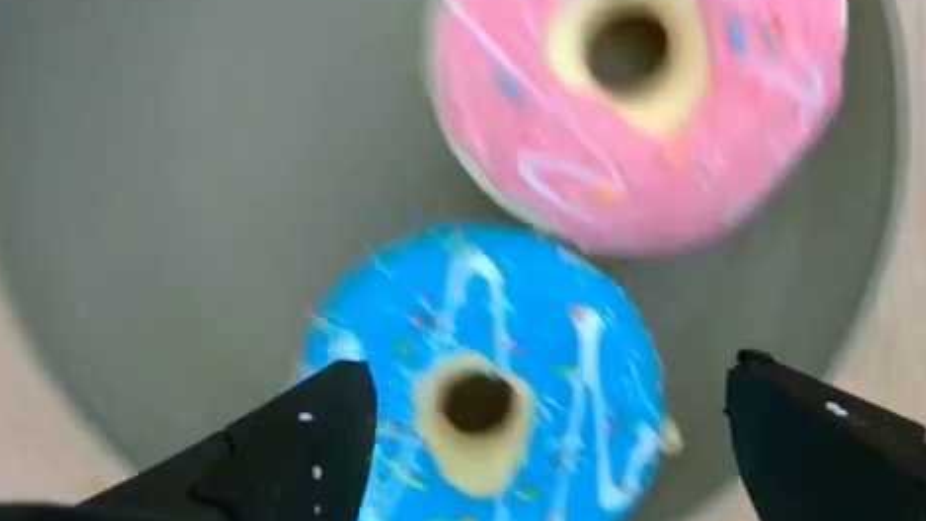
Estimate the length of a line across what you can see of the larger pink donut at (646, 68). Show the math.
Actual size ≈ 8.7 cm
Edge pixels: (431, 80), (840, 80)
Size in pixels = 840 − 431 = 409 px
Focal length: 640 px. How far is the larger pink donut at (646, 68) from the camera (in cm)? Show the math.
Depth = focal length × actual size ÷ size in pixels = 640 × 8.7 ÷ 409 = 13.6 cm
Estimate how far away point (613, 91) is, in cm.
13.8
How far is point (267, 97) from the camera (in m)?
0.158
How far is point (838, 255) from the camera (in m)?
0.166
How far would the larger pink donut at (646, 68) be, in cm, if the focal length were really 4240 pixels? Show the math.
Depth = focal length × actual size ÷ size in pixels = 4240 × 8.7 ÷ 409 = 90.2 cm
